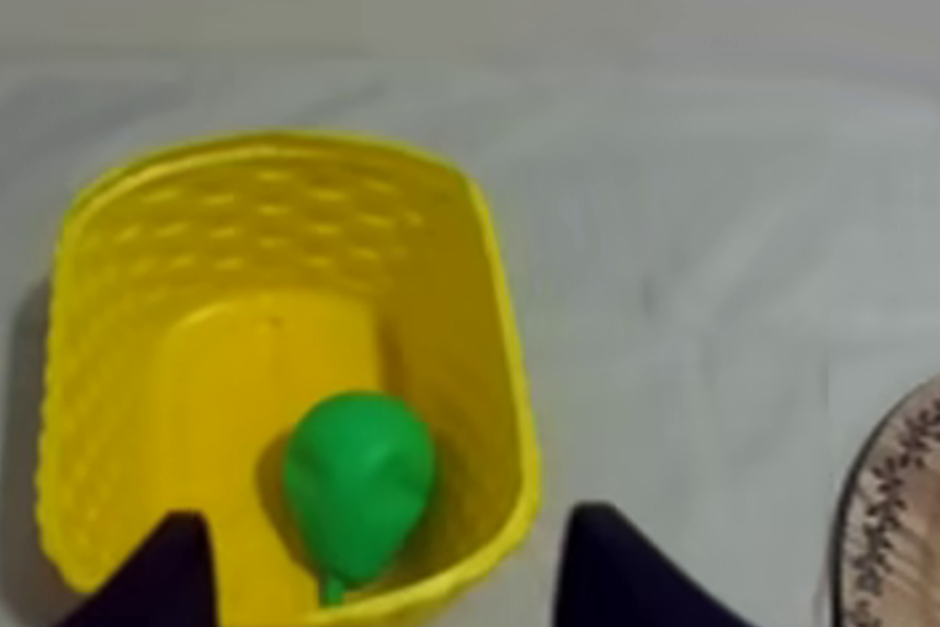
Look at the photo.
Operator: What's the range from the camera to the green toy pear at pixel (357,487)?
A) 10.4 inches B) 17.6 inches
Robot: B) 17.6 inches
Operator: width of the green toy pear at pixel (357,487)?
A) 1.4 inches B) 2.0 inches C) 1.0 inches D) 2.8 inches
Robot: D) 2.8 inches
